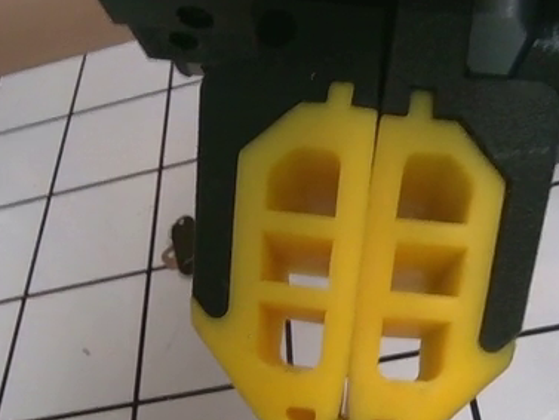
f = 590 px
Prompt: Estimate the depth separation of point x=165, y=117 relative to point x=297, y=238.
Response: 44.0cm

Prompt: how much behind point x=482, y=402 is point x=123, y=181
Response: 19.7cm

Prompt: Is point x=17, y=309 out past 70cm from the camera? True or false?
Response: false

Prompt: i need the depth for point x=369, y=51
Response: 8.8cm

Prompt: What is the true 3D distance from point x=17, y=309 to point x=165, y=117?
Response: 20.0cm

